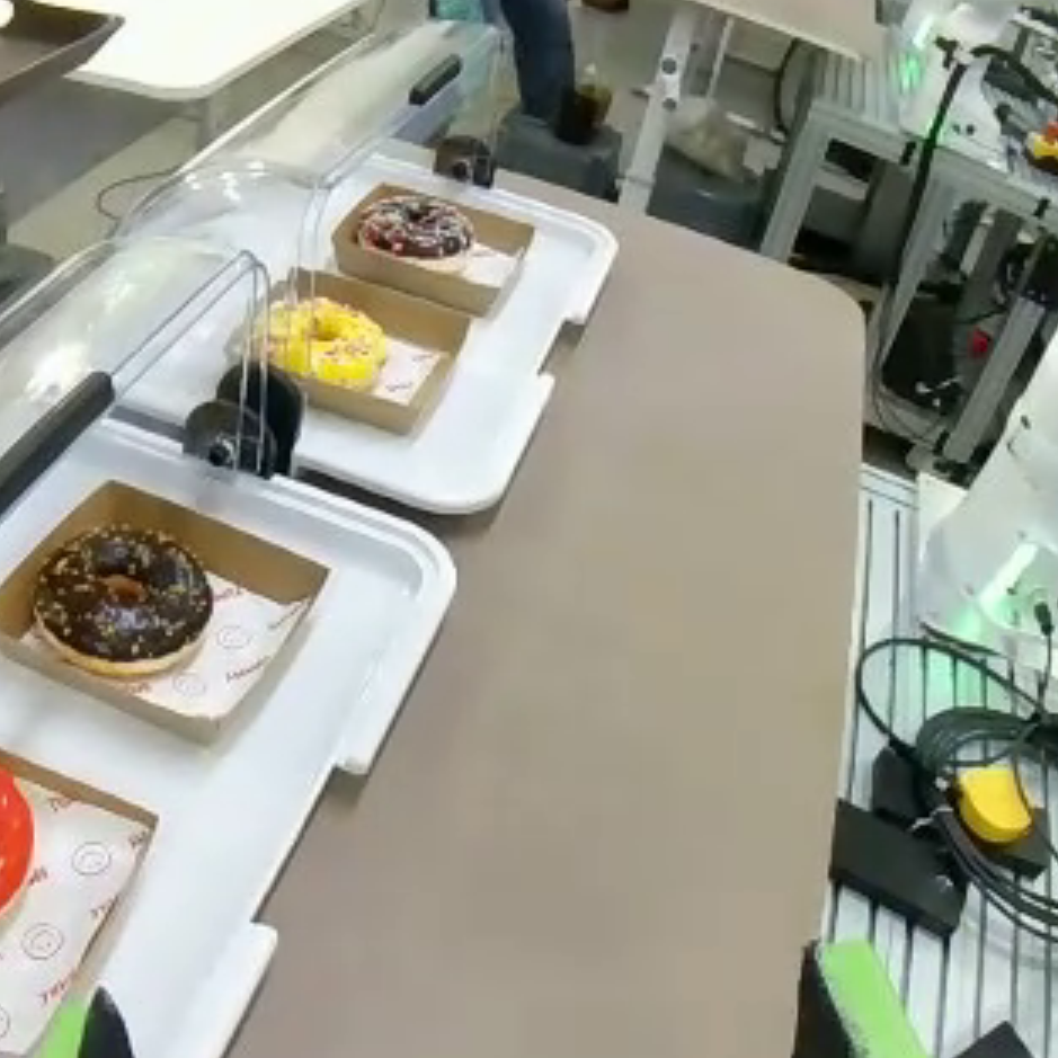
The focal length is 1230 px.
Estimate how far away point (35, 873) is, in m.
0.530
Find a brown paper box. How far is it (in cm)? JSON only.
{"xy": [241, 556], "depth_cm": 66.8}
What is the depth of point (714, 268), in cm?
106.3
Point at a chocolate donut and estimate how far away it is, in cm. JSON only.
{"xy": [123, 596], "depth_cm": 62.0}
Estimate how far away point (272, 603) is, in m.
0.658
